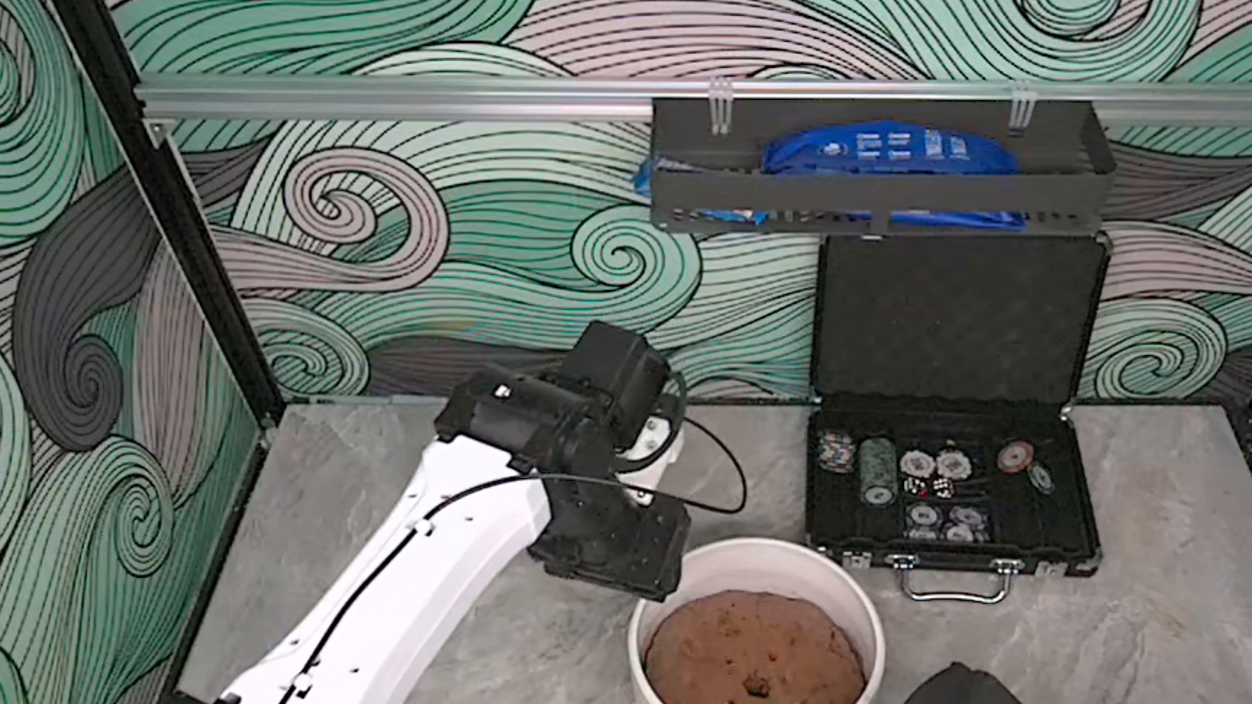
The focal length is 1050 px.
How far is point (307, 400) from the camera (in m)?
1.25
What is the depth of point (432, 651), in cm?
52.7
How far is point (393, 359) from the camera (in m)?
1.22
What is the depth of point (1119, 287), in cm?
114.4
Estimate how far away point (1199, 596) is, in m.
1.07
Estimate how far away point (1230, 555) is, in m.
1.10
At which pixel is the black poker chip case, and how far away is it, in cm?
(949, 370), 116.5 cm
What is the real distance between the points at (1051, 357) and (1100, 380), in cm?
15.2
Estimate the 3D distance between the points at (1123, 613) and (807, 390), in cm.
40.9
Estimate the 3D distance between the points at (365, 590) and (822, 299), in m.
0.73
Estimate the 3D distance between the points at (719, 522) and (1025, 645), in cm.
33.8
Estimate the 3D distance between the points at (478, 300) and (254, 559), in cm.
36.7
